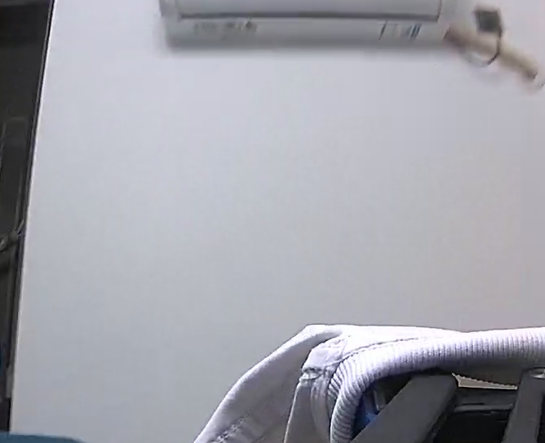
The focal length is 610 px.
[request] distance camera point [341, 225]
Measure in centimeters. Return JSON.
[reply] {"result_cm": 153}
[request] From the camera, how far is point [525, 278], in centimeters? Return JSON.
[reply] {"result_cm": 151}
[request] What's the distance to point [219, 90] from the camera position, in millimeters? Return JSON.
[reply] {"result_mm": 1603}
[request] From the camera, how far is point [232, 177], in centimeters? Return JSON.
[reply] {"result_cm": 154}
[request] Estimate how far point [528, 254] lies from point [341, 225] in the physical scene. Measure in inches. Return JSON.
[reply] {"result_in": 20}
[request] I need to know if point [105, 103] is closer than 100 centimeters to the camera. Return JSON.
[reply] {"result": false}
